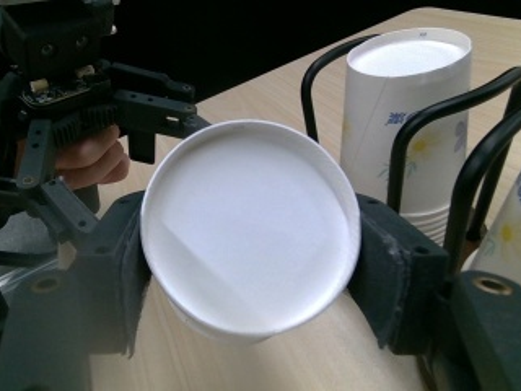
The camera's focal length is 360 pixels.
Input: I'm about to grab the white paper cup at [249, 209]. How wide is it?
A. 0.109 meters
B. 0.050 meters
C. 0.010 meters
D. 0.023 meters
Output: B
